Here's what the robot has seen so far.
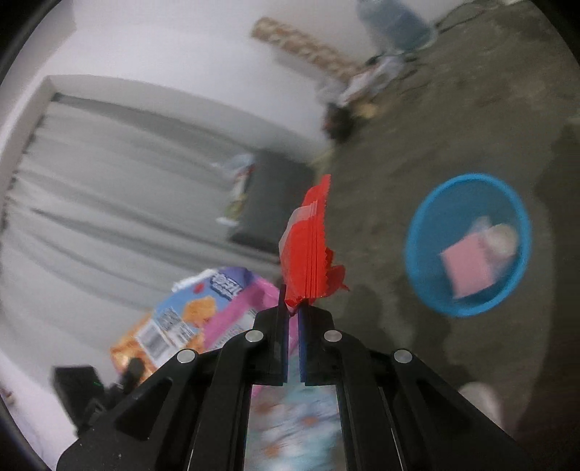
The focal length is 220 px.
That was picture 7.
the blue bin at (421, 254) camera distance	44 cm
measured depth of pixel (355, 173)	102 cm
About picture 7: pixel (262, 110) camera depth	118 cm
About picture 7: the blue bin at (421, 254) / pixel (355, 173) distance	68 cm
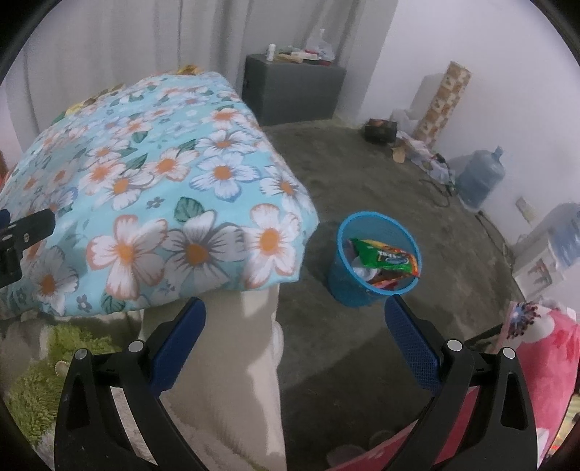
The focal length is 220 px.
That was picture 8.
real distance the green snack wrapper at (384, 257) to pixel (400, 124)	132 cm
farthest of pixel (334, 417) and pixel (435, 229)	pixel (435, 229)
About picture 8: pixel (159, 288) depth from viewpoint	14 cm
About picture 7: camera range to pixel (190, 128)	137 cm
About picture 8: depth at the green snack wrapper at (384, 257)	56 cm
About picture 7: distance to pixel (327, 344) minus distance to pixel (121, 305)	-93 cm
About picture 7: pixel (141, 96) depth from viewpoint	100 cm
